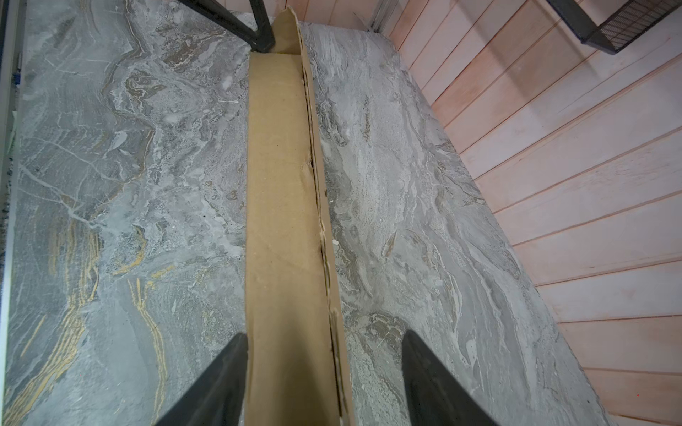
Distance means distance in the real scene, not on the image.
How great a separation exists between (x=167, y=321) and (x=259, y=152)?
198 mm

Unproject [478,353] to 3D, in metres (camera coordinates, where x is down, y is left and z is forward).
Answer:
(0.204, -0.232, 0.358)

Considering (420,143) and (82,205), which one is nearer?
(82,205)

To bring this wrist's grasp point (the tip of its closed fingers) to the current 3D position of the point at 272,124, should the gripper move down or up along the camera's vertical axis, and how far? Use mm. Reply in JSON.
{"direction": "up", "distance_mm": 115}

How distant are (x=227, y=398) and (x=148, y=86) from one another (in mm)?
424

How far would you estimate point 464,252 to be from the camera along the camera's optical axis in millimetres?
429

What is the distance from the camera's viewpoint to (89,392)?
0.689ft

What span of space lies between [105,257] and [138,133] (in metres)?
0.156

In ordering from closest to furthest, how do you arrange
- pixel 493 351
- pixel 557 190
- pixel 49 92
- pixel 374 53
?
pixel 49 92 < pixel 493 351 < pixel 557 190 < pixel 374 53

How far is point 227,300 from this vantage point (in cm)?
27.4

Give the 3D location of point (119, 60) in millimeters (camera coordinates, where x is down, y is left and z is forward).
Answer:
(-202, 299, 351)

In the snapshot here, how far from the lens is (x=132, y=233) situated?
0.881 ft

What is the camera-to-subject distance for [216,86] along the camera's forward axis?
391mm

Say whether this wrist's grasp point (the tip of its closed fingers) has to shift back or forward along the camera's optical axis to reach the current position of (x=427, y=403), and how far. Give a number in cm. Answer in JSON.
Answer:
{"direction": "back", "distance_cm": 2.1}

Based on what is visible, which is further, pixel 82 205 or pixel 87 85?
pixel 87 85

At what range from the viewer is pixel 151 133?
32.3cm

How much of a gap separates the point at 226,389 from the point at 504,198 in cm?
57.9

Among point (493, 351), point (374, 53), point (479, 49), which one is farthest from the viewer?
point (374, 53)

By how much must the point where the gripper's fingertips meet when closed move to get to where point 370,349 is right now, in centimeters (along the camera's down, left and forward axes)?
(12.0, -6.0, 21.1)

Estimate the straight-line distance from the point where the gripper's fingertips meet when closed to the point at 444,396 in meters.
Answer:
0.045

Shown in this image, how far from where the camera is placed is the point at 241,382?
7.4 centimetres

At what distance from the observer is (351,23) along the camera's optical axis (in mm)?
670

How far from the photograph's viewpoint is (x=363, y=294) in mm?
332

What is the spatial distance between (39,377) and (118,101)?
30.0cm

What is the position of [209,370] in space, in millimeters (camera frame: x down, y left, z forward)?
(45, 33, 70)

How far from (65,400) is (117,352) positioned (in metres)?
0.043

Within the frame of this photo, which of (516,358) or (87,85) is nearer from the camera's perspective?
(87,85)
